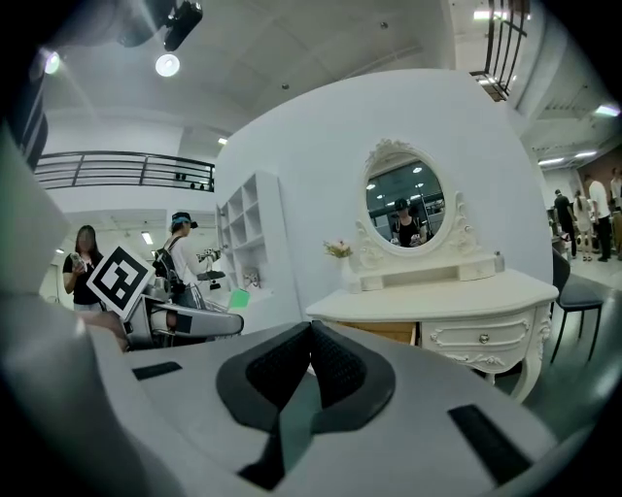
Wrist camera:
Out of the surface at (263, 253) and the surface at (294, 230), which one is the farther away?
a: the surface at (294, 230)
b: the surface at (263, 253)
-> b: the surface at (263, 253)
Estimate how far from the lens the surface at (418, 142) is.
a: 0.62m
b: 0.37m
-> a: 0.62m
Between the surface at (408, 134) and the surface at (213, 265), which is further from where the shot was taken?
a: the surface at (213, 265)
b: the surface at (408, 134)
-> a: the surface at (213, 265)
please estimate depth for the surface at (178, 194)
a: 1.10m
b: 2.26m
c: 0.54m
-> b: 2.26m
Report the point-to-point distance between the surface at (263, 253) and the surface at (294, 230).
a: 0.53m
b: 1.01m
-> a: 0.53m
How far off is the surface at (254, 309) from whoever took this picture?
a: 0.66m
b: 2.14m
c: 0.98m
d: 1.44m
-> c: 0.98m
